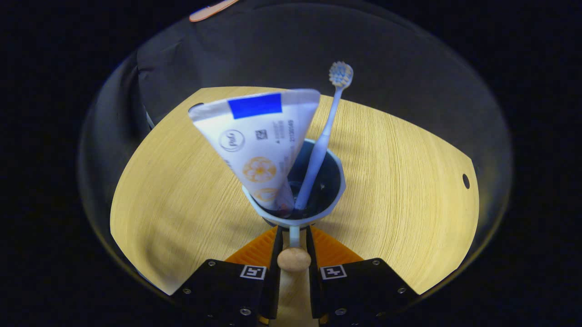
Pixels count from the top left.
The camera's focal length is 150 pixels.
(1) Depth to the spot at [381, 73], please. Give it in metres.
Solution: Somewhere near 0.192 metres.
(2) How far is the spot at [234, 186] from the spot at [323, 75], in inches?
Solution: Straight line: 12.8 inches.
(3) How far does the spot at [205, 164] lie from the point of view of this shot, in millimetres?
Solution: Roughly 259 millimetres from the viewpoint.
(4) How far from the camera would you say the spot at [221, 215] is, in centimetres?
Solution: 20.4 centimetres.
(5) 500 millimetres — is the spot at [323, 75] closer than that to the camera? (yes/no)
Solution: yes
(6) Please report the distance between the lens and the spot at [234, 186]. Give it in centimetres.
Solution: Looks like 23.2 centimetres.
